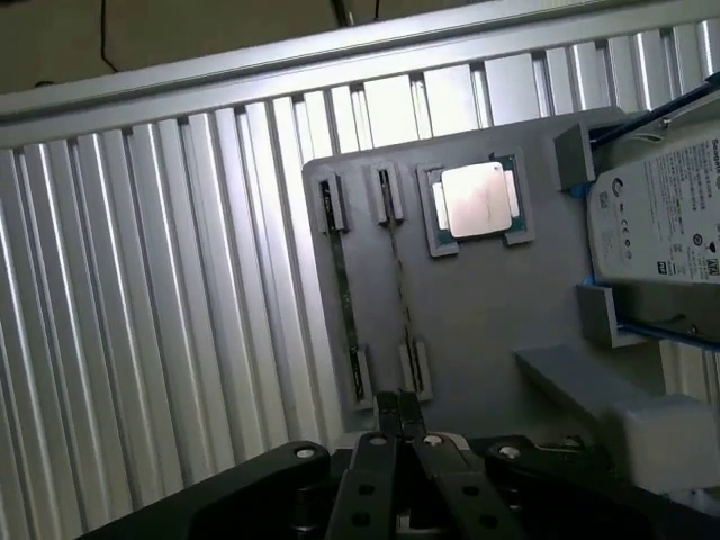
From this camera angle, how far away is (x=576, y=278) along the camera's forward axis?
0.914 ft

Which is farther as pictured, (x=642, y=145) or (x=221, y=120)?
(x=221, y=120)

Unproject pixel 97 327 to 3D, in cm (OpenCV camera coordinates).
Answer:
(-18.4, 3.7, 30.8)

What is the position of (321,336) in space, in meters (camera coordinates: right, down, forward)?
(-0.026, 0.042, 0.298)

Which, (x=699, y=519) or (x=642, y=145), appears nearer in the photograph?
(x=699, y=519)

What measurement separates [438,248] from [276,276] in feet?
0.357

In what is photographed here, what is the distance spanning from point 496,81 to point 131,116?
24.6 centimetres

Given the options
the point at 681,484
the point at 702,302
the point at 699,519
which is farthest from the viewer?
the point at 702,302

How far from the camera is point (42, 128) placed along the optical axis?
305 mm

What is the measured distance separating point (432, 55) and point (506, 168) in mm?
90

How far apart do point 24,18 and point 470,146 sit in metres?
1.492

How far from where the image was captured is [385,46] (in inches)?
11.54

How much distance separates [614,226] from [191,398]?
287 millimetres

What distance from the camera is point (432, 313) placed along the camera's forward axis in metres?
0.286

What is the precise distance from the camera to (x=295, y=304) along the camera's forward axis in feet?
0.978

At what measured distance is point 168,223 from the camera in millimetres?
303

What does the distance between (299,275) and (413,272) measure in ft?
0.248

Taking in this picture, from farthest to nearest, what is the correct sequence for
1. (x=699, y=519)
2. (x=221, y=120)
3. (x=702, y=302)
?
(x=221, y=120) > (x=702, y=302) > (x=699, y=519)

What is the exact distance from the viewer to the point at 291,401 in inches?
11.86

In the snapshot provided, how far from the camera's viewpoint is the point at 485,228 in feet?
0.879

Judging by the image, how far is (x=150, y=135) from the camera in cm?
30.0

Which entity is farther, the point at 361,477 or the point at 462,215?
the point at 462,215

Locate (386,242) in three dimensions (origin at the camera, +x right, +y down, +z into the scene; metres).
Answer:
(0.018, -0.021, 0.286)
